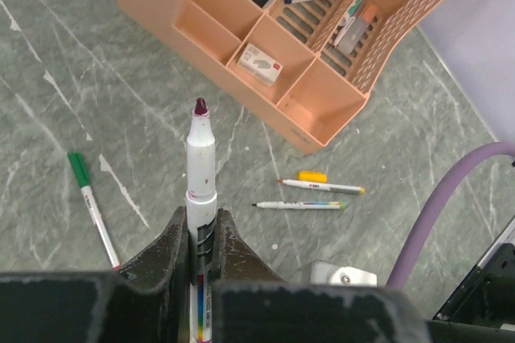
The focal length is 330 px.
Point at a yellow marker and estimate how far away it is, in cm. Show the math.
Pixel: (317, 176)
Edges: (297, 174), (326, 178)
Size in pixels = √((326 - 297)² + (178 - 174)²) = 29 px
Real size ≈ 4.1 cm
Depth = focal length · real size / size in pixels = 330 · 4.1 / 29 = 46.7 cm
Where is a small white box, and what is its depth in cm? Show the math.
Pixel: (257, 62)
Edges: (242, 52), (277, 77)
Size in pixels = √((277 - 242)² + (77 - 52)²) = 43 px
Real size ≈ 5.4 cm
Depth = focal length · real size / size in pixels = 330 · 5.4 / 43 = 41.4 cm
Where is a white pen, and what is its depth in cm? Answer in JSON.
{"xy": [201, 142], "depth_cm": 9.3}
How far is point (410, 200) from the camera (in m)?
0.507
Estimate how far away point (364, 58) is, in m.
0.521
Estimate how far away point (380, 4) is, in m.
0.556
